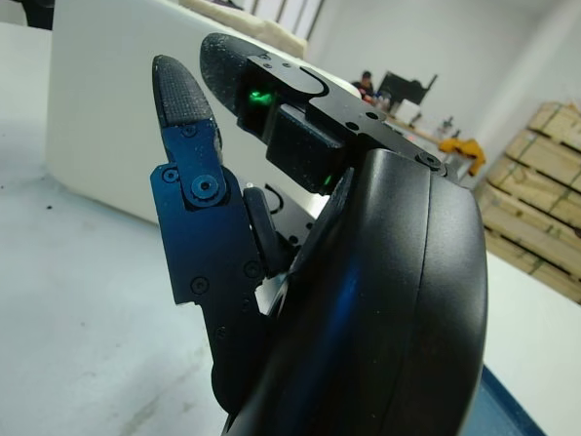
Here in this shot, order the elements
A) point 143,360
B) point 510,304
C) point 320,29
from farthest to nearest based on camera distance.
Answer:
point 320,29
point 510,304
point 143,360

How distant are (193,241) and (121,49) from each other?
0.186m

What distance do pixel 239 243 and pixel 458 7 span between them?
154.26 inches

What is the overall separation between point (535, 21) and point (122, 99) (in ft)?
12.286

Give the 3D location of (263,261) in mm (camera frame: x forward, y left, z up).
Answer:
(76, 7, -11)

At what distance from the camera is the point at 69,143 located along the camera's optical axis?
21.4 centimetres

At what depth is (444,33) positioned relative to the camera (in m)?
3.034

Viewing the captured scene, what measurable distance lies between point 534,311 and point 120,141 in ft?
1.876

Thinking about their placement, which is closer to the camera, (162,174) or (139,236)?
(162,174)

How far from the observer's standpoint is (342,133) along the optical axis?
0.088m

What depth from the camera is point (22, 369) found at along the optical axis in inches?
5.02

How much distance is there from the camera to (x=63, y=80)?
194mm

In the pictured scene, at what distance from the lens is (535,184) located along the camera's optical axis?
237.1 cm

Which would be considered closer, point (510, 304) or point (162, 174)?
point (162, 174)

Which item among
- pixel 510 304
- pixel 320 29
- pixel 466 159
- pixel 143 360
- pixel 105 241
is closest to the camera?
pixel 143 360

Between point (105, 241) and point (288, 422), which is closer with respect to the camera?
point (288, 422)

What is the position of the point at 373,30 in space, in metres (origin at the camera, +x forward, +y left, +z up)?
(3.376, -0.951, 2.141)

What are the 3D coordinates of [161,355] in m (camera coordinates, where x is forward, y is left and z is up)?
(0.164, 0.074, -0.079)

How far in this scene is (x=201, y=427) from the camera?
144 mm

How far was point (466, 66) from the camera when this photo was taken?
2979 mm

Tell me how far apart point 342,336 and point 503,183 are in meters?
2.997

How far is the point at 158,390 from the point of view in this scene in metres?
0.148

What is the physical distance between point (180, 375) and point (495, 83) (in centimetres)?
365.8
